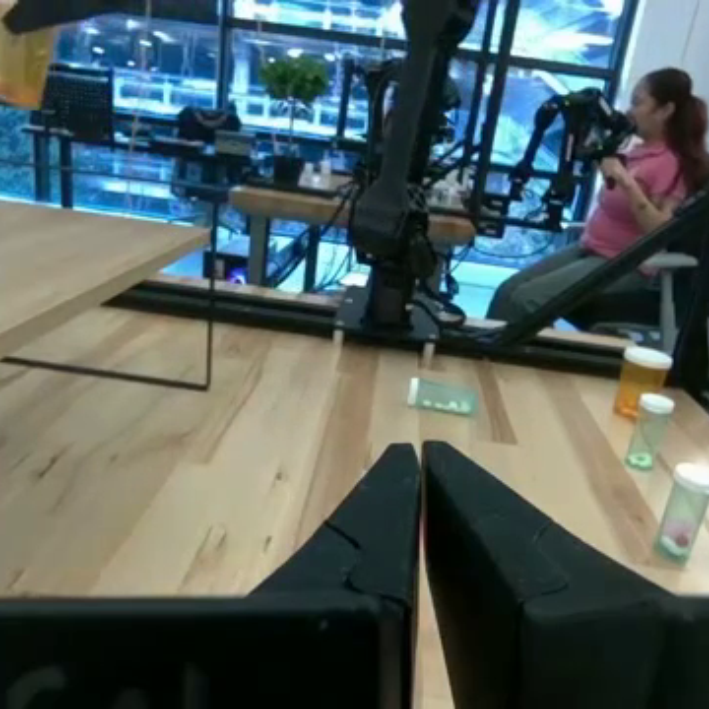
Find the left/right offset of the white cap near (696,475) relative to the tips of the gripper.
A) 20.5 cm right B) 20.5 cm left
A
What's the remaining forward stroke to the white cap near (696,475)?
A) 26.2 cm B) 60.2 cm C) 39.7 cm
A
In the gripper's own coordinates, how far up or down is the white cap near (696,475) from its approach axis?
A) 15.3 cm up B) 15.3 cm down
B
